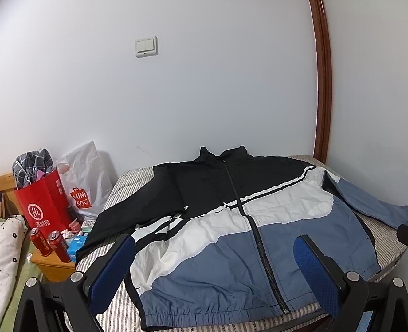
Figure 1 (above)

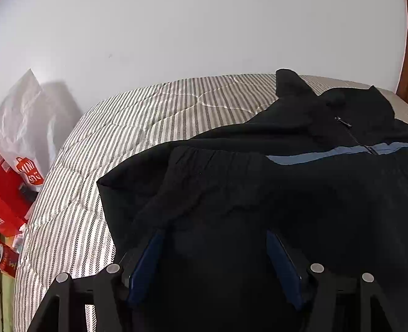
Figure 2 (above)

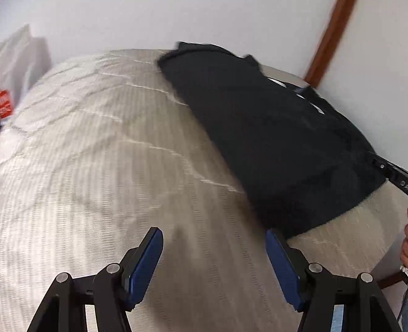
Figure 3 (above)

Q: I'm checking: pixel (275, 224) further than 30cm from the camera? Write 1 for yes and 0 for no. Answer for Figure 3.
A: 0
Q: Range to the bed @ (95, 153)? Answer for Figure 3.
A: The estimated depth of the bed @ (95, 153) from the camera is 18.0cm.
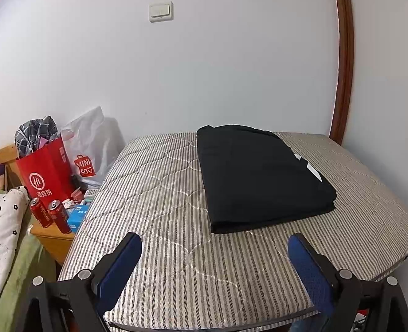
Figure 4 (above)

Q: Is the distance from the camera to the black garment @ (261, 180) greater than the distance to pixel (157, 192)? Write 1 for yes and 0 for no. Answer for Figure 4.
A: 0
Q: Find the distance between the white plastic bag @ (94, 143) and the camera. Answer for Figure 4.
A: By my estimate, the white plastic bag @ (94, 143) is 65.2cm from the camera.
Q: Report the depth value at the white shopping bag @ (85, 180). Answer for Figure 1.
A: Seen from the camera, the white shopping bag @ (85, 180) lies at a depth of 65.7cm.
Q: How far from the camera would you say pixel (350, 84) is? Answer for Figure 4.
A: From the lens, pixel (350, 84) is about 61.1cm away.
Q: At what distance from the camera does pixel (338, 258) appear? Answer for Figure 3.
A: The z-distance from the camera to pixel (338, 258) is 15.3cm.
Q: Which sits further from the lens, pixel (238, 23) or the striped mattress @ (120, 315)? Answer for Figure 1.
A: When the striped mattress @ (120, 315) and pixel (238, 23) are compared by camera distance, the farther is pixel (238, 23).
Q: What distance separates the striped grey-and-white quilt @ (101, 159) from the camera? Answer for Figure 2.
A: From the lens, the striped grey-and-white quilt @ (101, 159) is about 22.1cm away.
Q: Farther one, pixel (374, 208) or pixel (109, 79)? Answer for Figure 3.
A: Depth comparison of pixel (374, 208) and pixel (109, 79): the farther is pixel (109, 79).
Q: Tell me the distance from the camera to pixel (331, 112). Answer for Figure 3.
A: Pixel (331, 112) has a depth from the camera of 36.7cm.
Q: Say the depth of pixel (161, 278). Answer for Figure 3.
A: Along the camera's viewing axis, pixel (161, 278) is 11.6cm out.
